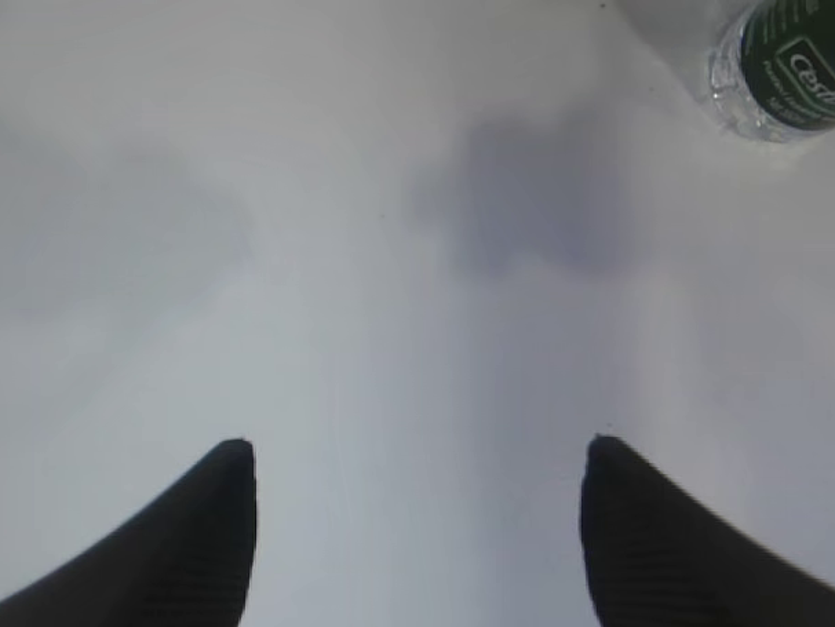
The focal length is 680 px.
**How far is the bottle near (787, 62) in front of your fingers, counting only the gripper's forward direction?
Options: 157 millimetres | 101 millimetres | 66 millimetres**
157 millimetres

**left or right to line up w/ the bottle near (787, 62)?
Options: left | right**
right

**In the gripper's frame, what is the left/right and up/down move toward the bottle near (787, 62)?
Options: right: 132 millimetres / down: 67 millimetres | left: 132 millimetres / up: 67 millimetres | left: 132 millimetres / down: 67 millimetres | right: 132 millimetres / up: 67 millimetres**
right: 132 millimetres / up: 67 millimetres

